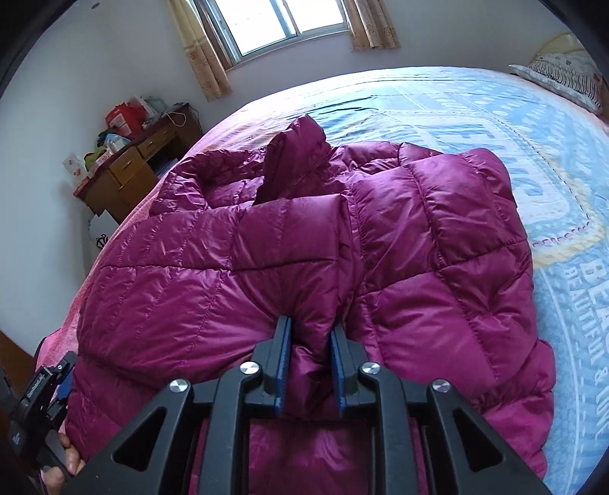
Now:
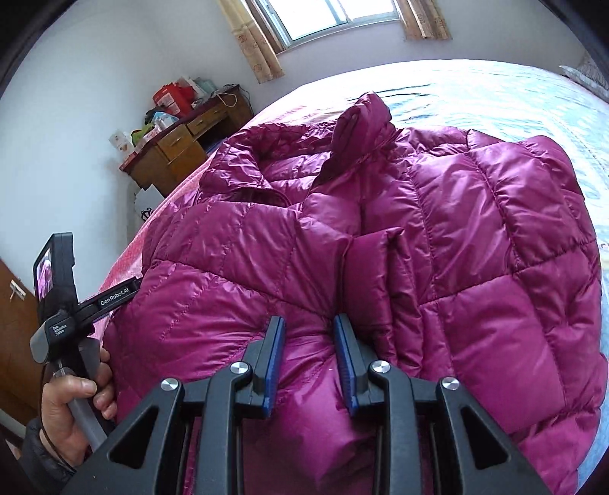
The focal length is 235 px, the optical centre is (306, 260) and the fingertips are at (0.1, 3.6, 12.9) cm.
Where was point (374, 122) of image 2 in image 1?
[304, 145]
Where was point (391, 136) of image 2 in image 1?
[326, 155]
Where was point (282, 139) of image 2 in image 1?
[225, 165]
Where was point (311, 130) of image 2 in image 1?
[253, 155]
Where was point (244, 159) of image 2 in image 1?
[189, 187]
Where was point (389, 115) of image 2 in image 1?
[323, 135]
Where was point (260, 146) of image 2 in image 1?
[204, 173]
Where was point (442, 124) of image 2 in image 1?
[376, 139]
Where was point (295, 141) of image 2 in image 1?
[237, 166]
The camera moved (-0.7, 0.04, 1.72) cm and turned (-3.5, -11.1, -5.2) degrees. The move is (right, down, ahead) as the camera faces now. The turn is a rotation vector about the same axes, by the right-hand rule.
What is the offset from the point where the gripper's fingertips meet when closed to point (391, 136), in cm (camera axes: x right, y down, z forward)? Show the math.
In image 1: (326, 155)
Lens distortion: too large to triangulate
Depth by eye: about 18.1 cm
Right of the camera: about 7.7 cm
Down from the camera: about -11.2 cm
Offset = (right, down, depth) - fingertips = (7.7, -11.2, 18.1) - (0.1, 3.6, 12.9) = (7.6, -14.8, 5.2) cm
Between the fingers? no
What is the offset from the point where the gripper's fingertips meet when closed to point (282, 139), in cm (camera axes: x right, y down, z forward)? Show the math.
In image 1: (225, 165)
Lens distortion: too large to triangulate
Depth by eye: about 27.0 cm
Right of the camera: about -3.0 cm
Down from the camera: about -15.5 cm
Offset = (right, down, depth) - fingertips = (-3.0, -15.5, 27.0) - (0.1, 3.6, 12.9) = (-3.1, -19.1, 14.1) cm
Between the fingers? no
